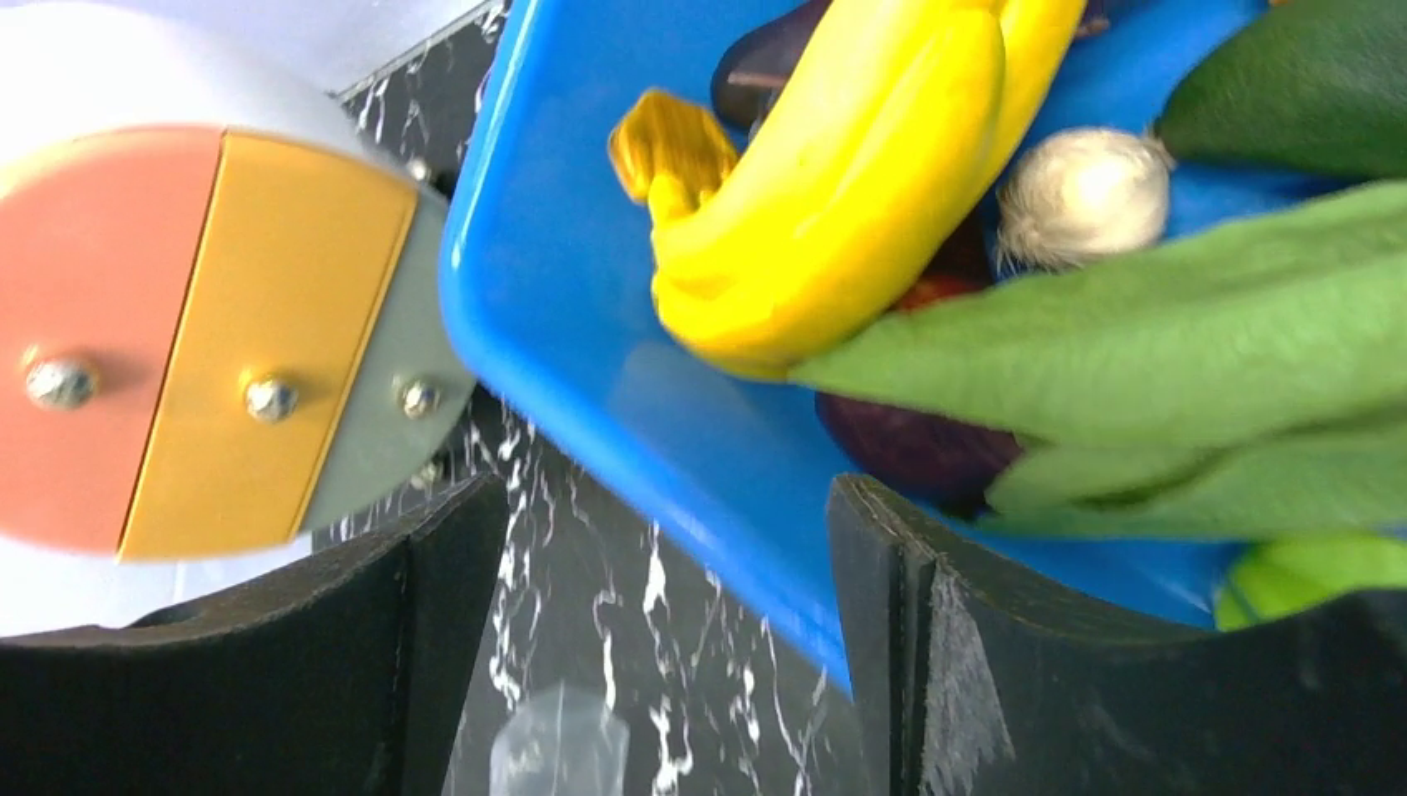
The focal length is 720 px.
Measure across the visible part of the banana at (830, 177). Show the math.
Real size ≈ 12.0 cm
Opposite edges: (656, 265), (1059, 62)
Apparent size = √((1059 - 656)² + (265 - 62)²) = 451 px
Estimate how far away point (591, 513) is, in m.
0.395
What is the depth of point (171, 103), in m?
0.274
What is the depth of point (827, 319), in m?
0.200
